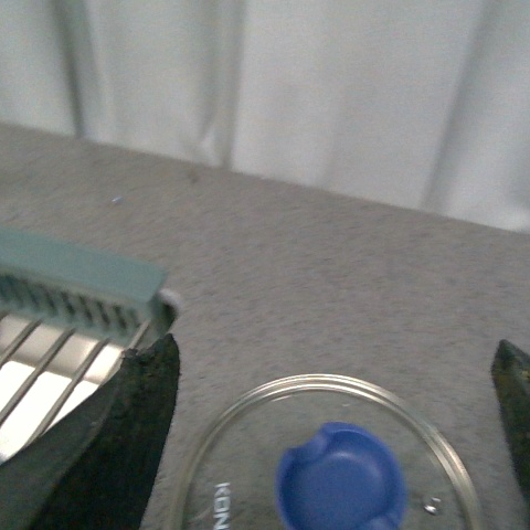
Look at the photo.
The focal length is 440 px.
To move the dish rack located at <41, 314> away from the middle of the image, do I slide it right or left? Left.
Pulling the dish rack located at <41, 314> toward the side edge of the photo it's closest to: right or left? Left.
